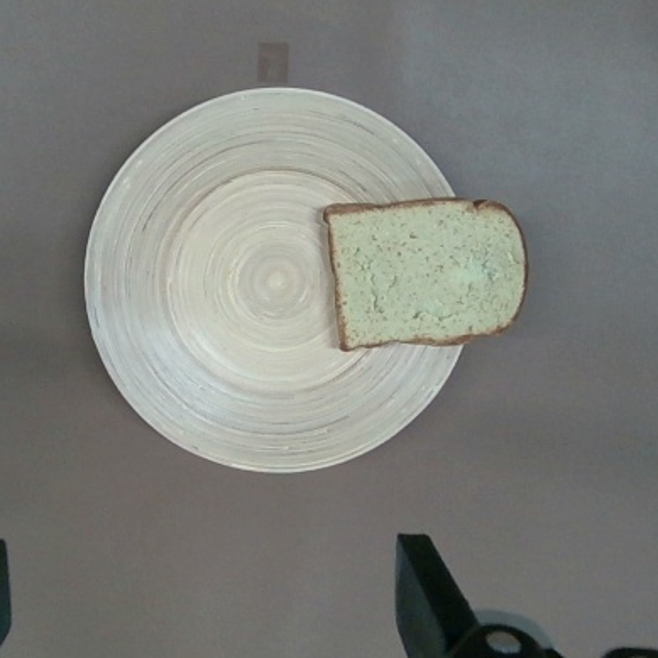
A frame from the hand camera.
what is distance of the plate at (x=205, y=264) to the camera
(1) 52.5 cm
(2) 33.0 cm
(1)
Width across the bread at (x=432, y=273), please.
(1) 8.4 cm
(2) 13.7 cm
(2)
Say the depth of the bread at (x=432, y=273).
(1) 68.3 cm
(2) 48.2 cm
(2)
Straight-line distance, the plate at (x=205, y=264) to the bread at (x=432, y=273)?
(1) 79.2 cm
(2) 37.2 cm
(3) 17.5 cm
(3)
